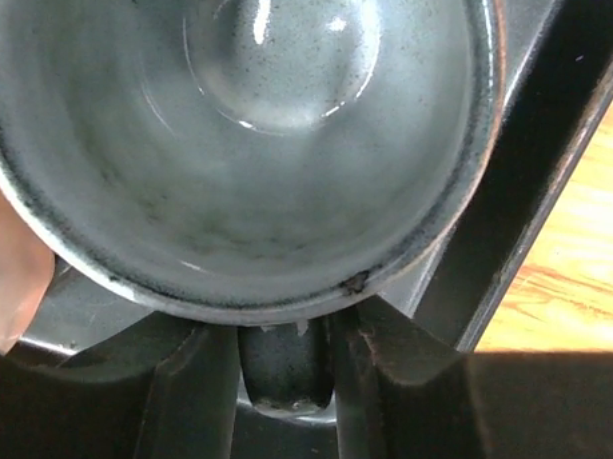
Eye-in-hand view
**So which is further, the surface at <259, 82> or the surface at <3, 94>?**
the surface at <259, 82>

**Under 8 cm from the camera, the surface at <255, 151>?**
no

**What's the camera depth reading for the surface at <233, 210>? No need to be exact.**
11 cm

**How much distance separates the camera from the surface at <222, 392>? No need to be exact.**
10 cm

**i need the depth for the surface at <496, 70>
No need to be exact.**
8 cm

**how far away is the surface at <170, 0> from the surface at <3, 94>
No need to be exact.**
5 cm

